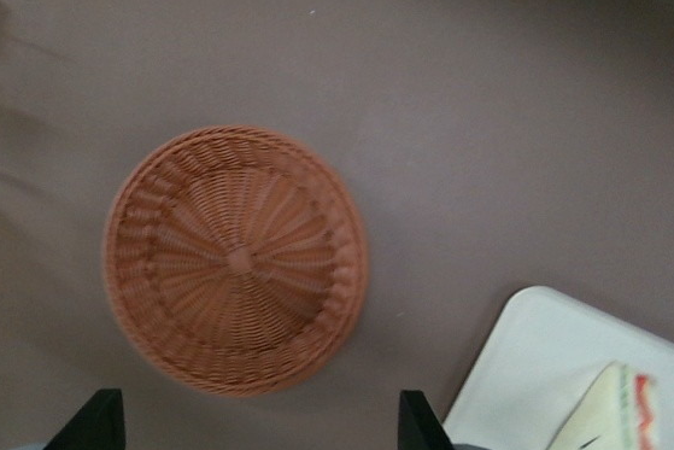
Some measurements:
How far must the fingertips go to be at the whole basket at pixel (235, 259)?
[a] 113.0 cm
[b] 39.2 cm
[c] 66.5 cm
b

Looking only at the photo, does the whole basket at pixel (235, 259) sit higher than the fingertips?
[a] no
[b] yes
b

